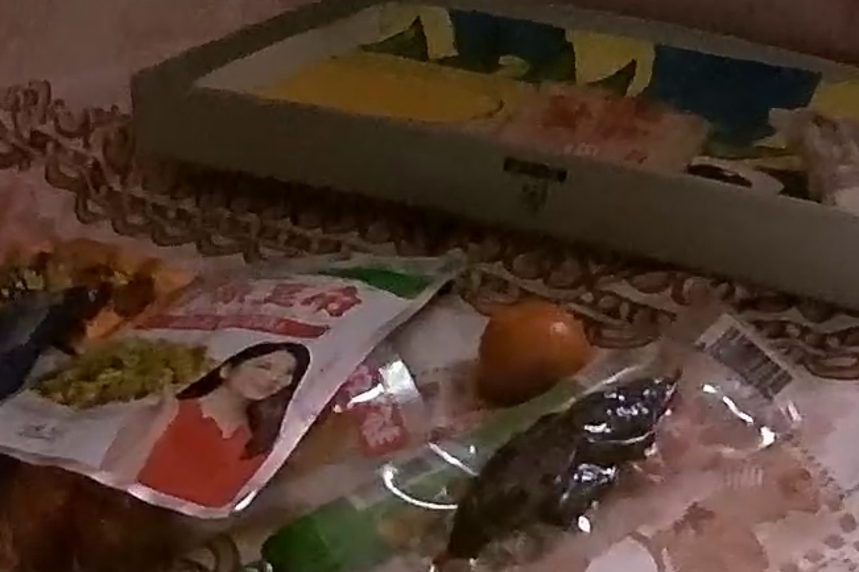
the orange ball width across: 3.5cm.
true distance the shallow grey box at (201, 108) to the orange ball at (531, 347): 18.4cm.
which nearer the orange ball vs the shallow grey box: The orange ball.
